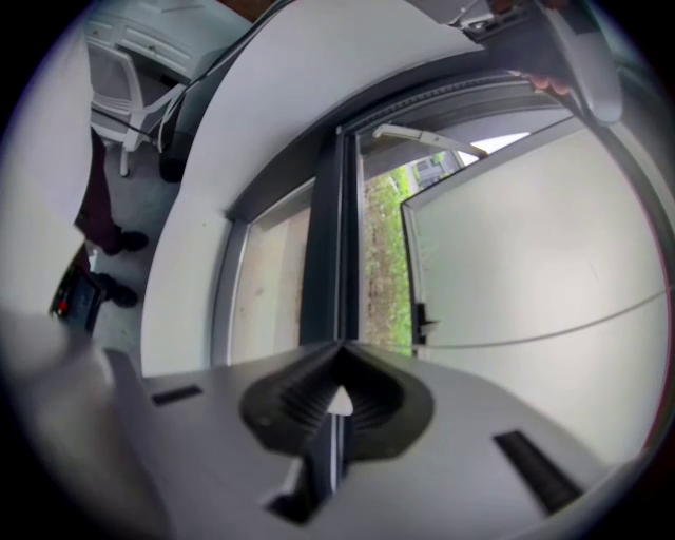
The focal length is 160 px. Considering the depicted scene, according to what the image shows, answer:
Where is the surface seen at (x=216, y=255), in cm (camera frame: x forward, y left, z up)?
(62.3, 57.5, 4.7)

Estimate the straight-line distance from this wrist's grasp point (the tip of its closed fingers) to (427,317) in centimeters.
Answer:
37.9

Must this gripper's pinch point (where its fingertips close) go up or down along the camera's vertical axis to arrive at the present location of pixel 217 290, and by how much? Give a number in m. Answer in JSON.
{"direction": "down", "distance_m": 0.056}

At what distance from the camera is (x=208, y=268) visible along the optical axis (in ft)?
1.928

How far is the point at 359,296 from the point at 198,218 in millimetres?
818

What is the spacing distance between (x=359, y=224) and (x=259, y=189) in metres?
0.489

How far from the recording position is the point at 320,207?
267 mm

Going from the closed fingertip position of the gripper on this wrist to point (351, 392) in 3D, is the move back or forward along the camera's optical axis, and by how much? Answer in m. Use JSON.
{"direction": "back", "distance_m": 0.020}

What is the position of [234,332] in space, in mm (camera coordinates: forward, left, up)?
(610, 482, -302)

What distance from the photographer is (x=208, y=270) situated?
585mm

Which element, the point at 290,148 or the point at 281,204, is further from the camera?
the point at 281,204

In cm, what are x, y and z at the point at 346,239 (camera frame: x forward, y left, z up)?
(22.0, -0.7, 3.7)

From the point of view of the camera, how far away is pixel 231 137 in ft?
1.087

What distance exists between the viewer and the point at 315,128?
31.0 centimetres

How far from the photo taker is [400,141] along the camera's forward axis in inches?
13.06

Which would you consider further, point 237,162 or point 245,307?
point 245,307

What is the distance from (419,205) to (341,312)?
0.480 meters

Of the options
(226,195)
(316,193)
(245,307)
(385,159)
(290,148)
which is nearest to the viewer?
(316,193)

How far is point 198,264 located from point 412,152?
91.0 centimetres

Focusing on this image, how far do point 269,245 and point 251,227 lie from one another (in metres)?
0.132

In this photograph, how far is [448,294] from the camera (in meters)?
0.365

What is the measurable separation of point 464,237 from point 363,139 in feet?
1.168

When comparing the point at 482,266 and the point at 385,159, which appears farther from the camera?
the point at 385,159

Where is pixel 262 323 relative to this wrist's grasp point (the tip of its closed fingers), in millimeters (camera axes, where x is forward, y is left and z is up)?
(604, 383, -229)

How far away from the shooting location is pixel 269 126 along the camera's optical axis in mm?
321

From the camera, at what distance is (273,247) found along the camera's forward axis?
82.0 cm

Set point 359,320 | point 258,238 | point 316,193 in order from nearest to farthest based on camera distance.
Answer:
point 359,320, point 316,193, point 258,238
